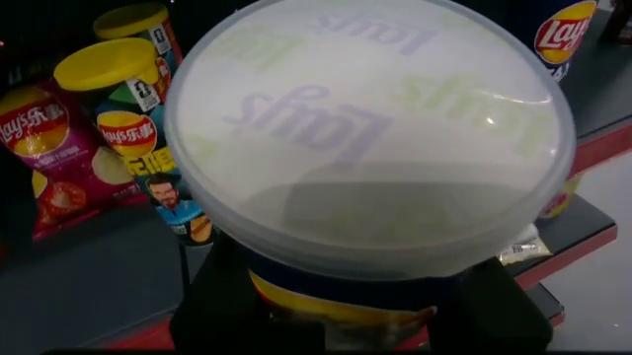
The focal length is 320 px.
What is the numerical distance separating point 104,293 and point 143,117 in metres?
0.20

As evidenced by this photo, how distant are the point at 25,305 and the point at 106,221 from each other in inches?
4.37

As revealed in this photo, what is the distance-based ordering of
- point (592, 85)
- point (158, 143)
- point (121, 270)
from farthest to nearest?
point (592, 85)
point (121, 270)
point (158, 143)

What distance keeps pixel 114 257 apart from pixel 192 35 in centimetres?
31.3

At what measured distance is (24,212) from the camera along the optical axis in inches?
16.97

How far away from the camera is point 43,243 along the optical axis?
1.285 ft

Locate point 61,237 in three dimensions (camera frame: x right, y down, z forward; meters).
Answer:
(-0.312, 0.066, 0.394)

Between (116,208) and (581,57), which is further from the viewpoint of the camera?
(581,57)

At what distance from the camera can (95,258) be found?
36.5 cm

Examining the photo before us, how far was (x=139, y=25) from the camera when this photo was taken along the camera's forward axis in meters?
0.31

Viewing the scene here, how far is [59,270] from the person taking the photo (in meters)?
0.36

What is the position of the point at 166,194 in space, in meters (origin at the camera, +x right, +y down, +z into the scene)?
(-0.145, 0.011, 0.313)

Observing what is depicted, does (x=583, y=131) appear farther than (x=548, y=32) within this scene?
Yes

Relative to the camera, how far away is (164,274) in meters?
0.34

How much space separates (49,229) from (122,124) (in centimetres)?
25.4

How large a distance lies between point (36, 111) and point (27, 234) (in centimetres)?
16.1

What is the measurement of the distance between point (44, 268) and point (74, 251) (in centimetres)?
3.2

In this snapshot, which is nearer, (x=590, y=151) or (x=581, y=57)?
(x=590, y=151)

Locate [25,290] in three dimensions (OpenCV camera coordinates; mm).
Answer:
(-316, 116, 349)

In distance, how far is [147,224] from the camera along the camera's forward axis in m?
0.39

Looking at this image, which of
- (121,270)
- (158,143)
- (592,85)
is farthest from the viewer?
(592,85)

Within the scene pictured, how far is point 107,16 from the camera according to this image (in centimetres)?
33.3

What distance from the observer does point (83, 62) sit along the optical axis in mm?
246
